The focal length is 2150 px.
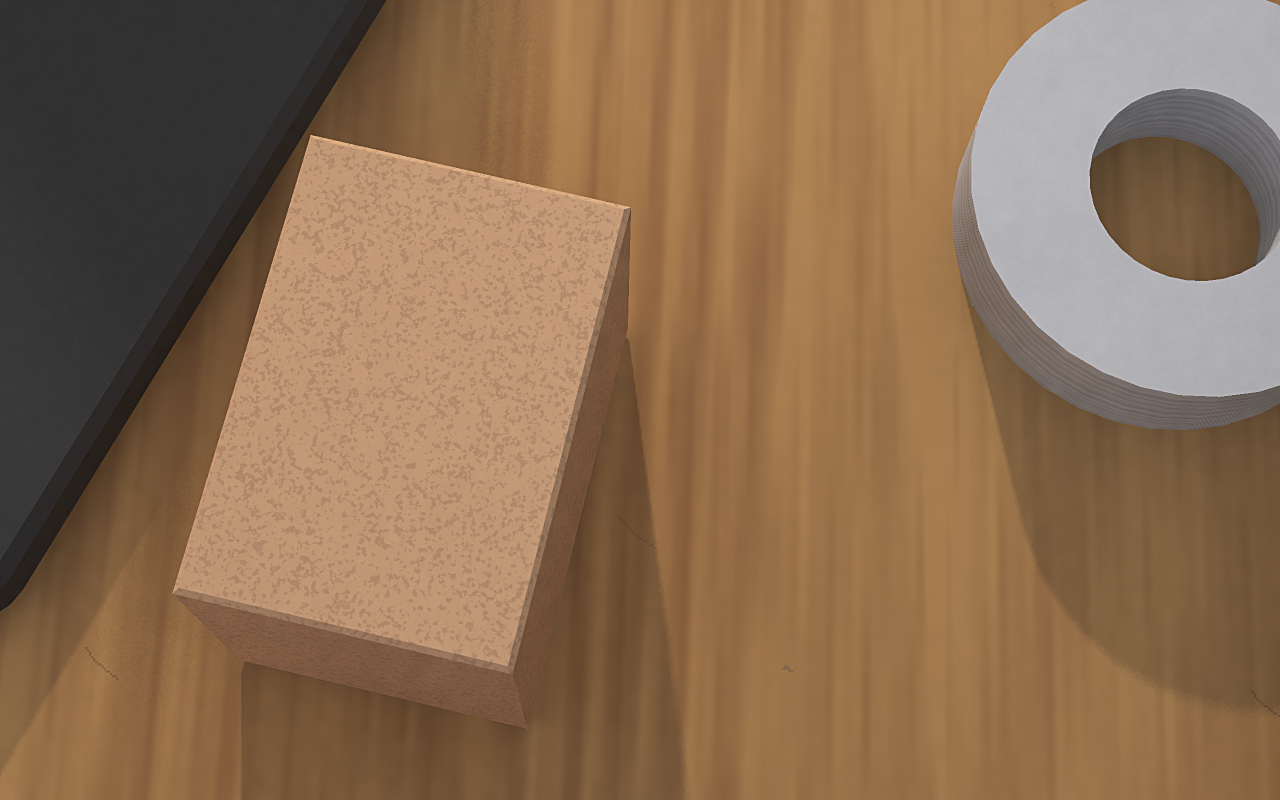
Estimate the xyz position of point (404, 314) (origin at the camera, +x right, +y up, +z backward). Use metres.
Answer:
(-0.032, 0.011, -0.287)

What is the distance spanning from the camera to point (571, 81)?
1.170 feet

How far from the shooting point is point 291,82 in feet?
1.12

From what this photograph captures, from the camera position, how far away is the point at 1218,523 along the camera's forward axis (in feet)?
1.11

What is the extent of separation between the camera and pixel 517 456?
0.28 m

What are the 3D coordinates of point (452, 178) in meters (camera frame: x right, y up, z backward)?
(-0.026, 0.030, -0.293)

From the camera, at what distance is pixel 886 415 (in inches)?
13.44

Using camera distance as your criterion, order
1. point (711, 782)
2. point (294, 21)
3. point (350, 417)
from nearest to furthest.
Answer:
point (350, 417)
point (711, 782)
point (294, 21)

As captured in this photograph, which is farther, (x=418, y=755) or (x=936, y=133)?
(x=936, y=133)

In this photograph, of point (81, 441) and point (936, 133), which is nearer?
point (81, 441)

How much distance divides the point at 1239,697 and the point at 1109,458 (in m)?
0.04

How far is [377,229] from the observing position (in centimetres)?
29.1

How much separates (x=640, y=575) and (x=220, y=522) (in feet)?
0.26

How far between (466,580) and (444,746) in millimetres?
57

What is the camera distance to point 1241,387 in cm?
32.4

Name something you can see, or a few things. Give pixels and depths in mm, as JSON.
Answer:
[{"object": "box", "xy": [413, 431], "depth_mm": 283}]

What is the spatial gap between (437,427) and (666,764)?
74 millimetres

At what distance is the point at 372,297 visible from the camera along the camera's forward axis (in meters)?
0.29
